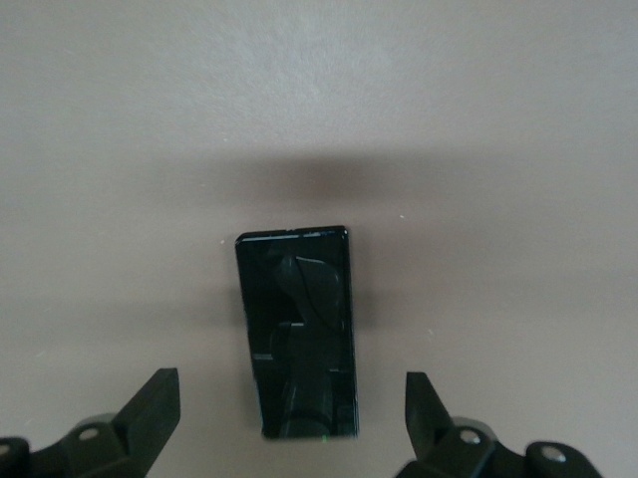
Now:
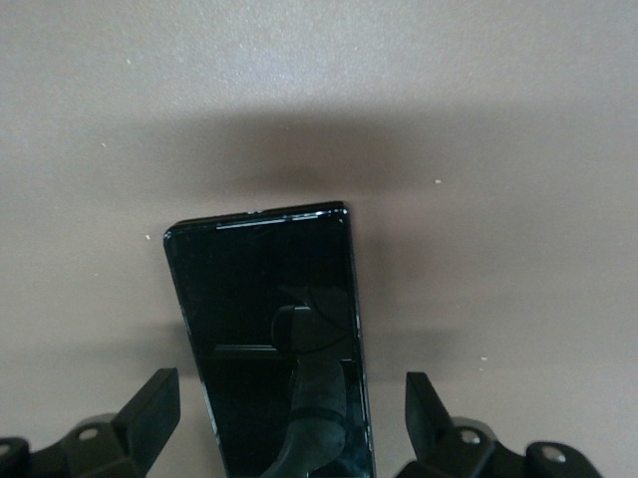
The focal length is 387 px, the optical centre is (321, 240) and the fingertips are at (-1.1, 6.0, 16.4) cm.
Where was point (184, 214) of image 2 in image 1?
[235, 221]
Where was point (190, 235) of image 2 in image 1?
[251, 242]
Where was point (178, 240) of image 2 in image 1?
[244, 245]
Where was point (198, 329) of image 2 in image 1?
[250, 302]
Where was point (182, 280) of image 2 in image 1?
[243, 271]
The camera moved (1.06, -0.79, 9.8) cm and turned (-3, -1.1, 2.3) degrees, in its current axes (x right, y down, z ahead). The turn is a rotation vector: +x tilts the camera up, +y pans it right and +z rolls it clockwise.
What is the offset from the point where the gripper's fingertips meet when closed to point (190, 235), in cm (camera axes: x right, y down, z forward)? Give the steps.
Match in image 1: (251, 242)
Lens distortion: small
Without the rotation = (251, 242) rotated by (3, 1.1, -2.3) degrees = (258, 224)
Disparity in x = 258 − 190 = 68 px
Pixels from centre = 258 − 321 = -63 px
Depth = (focal length × move right − pixels from centre × move ahead) / disparity = (387 × 1.06 − (-63) × 9.8) / 68 = (410.22 − (-617.4)) / 68 = 1027.62 / 68 = 15.1 cm
Right of the camera = (x − centre x) × depth / focal length = (190 − 321) × 15.1 / 387 = -5.1 cm
Down from the camera = (y − centre y) × depth / focal length = (235 − 240) × 15.1 / 387 = -0.2 cm
From the fingertips = (right, down, depth) − fingertips = (-5.1, -0.2, 15.1) − (-1.1, 6.0, 16.4) = (-4.0, -6.2, -1.3) cm
Is that point where the fingertips would close? no
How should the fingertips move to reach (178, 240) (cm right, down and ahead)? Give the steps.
Match in image 1: (244, 245)
Lens distortion: small
Without the rotation = (244, 245) rotated by (3, 1.1, -2.3) degrees = (252, 228)
Disparity in x = 252 − 178 = 74 px
Pixels from centre = 252 − 321 = -69 px
Depth = (focal length × move right − pixels from centre × move ahead) / disparity = (387 × 1.06 − (-69) × 9.8) / 74 = (410.22 − (-676.2)) / 74 = 1086.42 / 74 = 14.7 cm
Right of the camera = (x − centre x) × depth / focal length = (178 − 321) × 14.7 / 387 = -5.4 cm
Down from the camera = (y − centre y) × depth / focal length = (240 − 240) × 14.7 / 387 = 0.0 cm
From the fingertips = (right, down, depth) − fingertips = (-5.4, 0.0, 14.7) − (-1.1, 6.0, 16.4) = (-4.3, -6.0, -1.7) cm
Is that point where the fingertips would close? no
